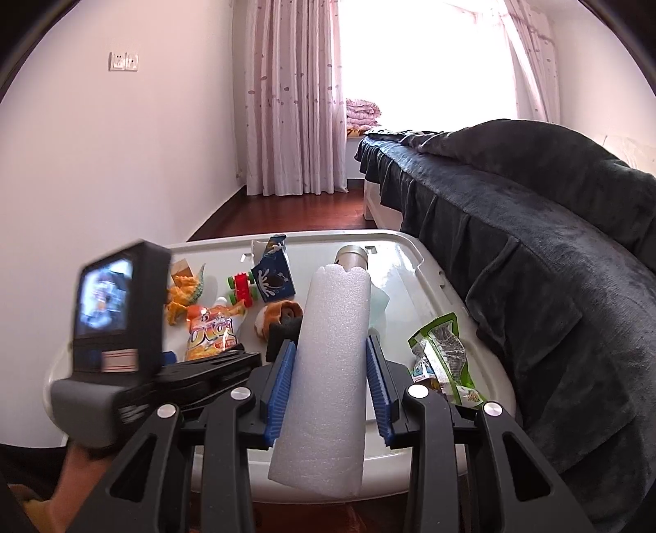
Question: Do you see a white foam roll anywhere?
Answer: yes

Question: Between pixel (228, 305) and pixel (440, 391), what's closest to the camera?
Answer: Closer: pixel (440, 391)

